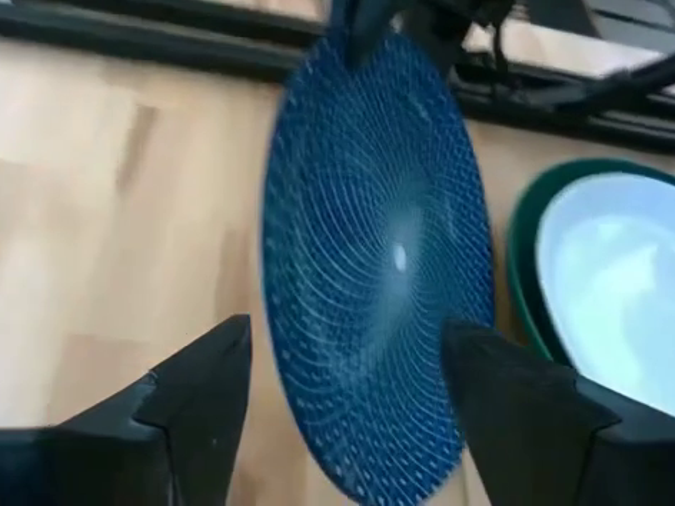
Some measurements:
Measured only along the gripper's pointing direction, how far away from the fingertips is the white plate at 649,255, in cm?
roughly 22.5 cm
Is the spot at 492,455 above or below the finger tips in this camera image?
below
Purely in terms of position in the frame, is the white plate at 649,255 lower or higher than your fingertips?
higher
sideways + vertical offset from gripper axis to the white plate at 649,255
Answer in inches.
right 9.7 in, down 2.5 in
